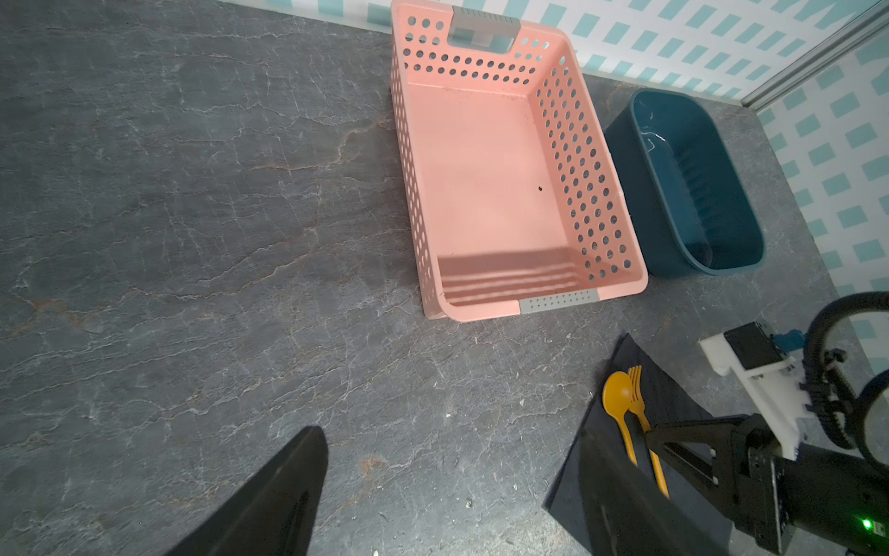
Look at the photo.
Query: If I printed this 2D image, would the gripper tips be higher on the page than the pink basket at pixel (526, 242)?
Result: No.
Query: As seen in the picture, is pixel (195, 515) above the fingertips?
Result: No.
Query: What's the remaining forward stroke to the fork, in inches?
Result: 7.0 inches.
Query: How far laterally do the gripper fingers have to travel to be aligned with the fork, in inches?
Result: Right: 8.2 inches.
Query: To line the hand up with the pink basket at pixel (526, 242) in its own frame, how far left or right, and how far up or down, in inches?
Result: Right: 3.7 inches and down: 1.9 inches.
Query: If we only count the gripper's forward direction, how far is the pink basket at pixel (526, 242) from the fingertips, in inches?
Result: 10.8 inches.
